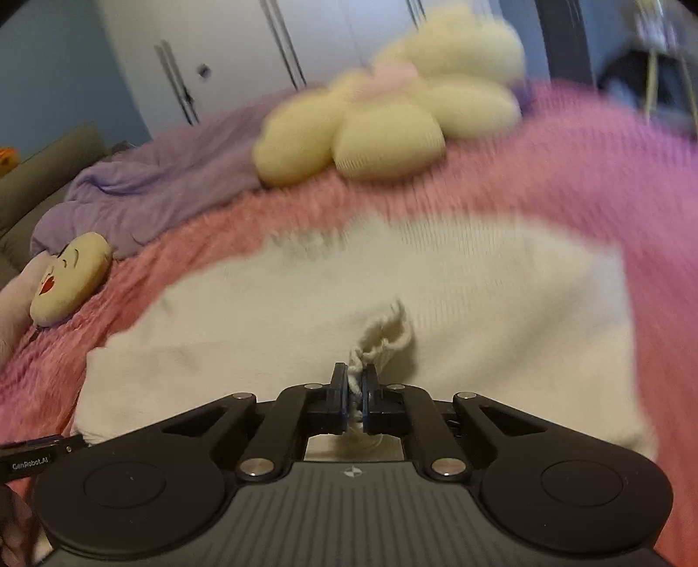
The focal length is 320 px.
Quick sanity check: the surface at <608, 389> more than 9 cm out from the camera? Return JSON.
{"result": true}
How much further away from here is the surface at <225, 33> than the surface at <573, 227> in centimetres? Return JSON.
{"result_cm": 119.9}
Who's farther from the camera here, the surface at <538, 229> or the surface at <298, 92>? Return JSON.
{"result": "surface at <298, 92>"}
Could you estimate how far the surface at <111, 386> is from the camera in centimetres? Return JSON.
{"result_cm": 22.3}
